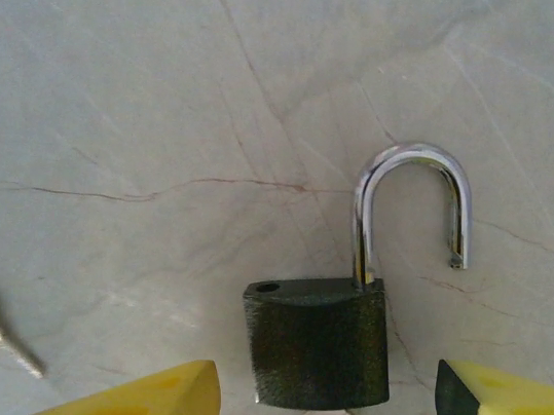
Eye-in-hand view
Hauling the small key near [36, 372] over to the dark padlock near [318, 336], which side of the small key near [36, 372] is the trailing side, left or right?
Left.
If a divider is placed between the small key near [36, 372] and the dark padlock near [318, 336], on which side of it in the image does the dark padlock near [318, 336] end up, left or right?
Right.
